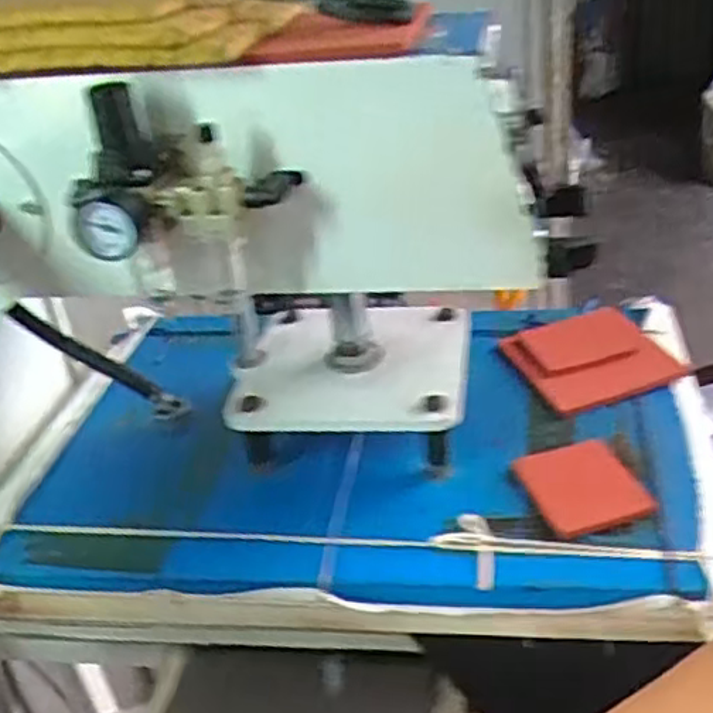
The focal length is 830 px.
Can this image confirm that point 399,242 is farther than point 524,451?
No

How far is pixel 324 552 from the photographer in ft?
2.07

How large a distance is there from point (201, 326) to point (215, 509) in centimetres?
27.0

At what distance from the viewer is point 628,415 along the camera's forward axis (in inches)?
29.10

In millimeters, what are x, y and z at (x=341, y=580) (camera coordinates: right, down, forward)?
(-11, 165, 610)

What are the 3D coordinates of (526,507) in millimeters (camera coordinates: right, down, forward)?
(134, 119, 645)

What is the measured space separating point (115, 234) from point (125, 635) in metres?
0.34

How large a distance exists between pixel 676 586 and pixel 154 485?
0.45 meters

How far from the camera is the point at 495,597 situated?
0.59 meters

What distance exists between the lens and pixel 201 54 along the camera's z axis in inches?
21.34

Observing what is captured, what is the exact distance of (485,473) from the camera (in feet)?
2.31

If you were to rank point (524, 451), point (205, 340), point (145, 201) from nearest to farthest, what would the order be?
point (145, 201) < point (524, 451) < point (205, 340)

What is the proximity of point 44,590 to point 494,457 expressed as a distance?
377mm

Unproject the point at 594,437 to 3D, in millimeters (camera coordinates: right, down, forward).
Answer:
(210, 72, 721)

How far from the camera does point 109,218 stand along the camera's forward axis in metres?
0.53

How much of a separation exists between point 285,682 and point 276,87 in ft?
1.62

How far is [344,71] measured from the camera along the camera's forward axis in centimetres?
54.9

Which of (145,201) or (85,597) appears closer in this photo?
(145,201)

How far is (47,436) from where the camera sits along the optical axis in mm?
820

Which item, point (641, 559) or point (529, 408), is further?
point (529, 408)

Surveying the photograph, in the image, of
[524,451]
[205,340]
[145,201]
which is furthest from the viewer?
[205,340]

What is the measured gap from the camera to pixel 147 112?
0.56 m

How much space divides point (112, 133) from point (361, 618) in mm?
380
